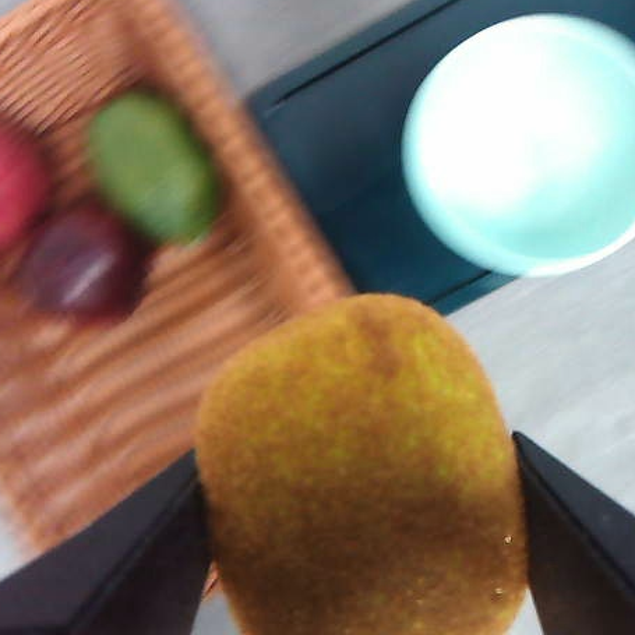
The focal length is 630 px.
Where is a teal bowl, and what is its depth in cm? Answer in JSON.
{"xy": [542, 150], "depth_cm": 35.2}
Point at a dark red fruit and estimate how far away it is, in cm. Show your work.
Location: (83, 265)
Edge pixels: (76, 312), (91, 202)
Apparent size = sqrt((91 - 76)^2 + (312 - 202)^2) = 111 px
Real size ≈ 5.5 cm
Distance = focal length * real size / apparent size = 630 * 5.5 / 111 = 31.2 cm
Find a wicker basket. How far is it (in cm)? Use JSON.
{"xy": [70, 411], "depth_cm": 34.9}
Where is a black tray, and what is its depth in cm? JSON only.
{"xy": [331, 115], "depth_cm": 36.2}
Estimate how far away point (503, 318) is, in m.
0.36
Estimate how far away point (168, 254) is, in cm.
35.8
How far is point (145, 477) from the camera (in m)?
0.36
